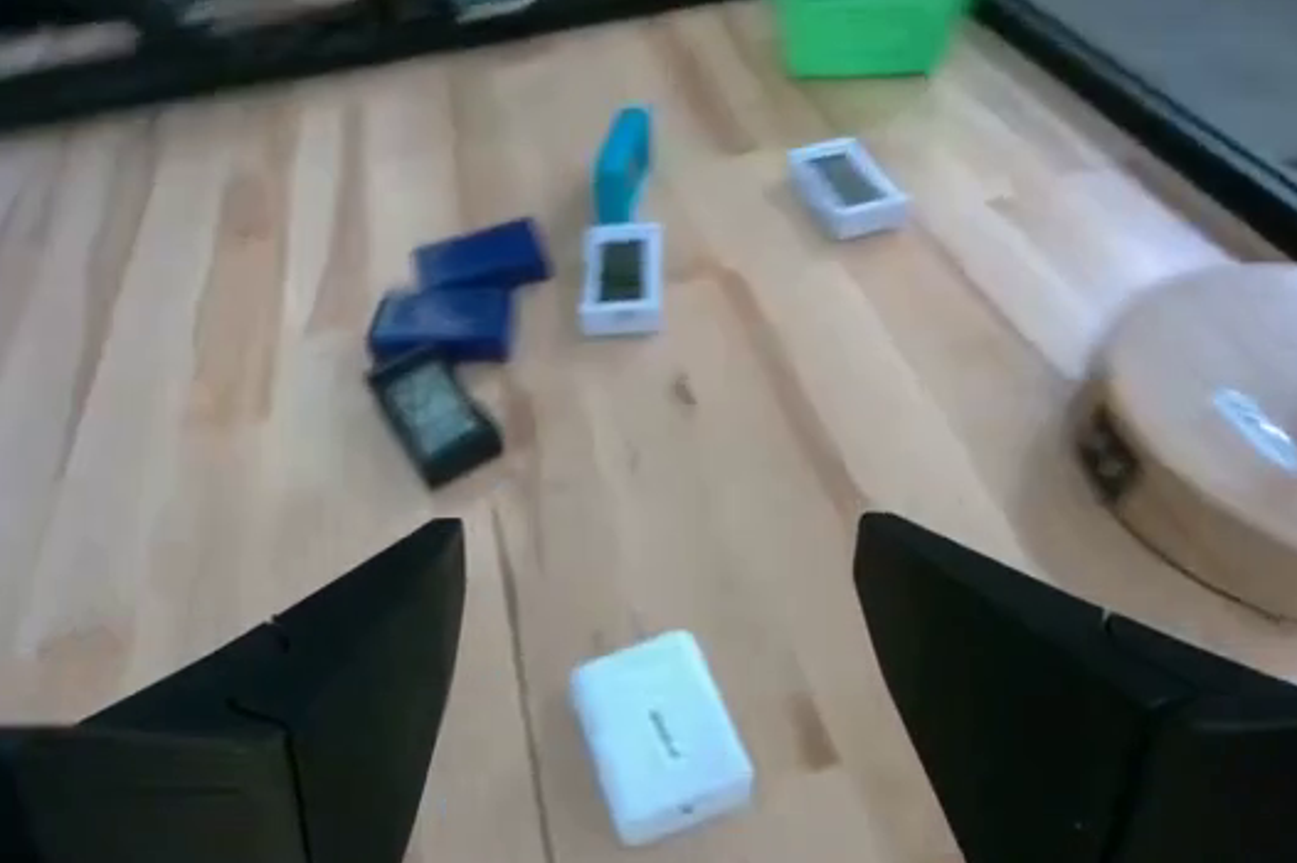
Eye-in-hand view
Input: Tell me the width of the white plug-in charger block near (671, 760) in the real world.
Output: ~3.8 centimetres
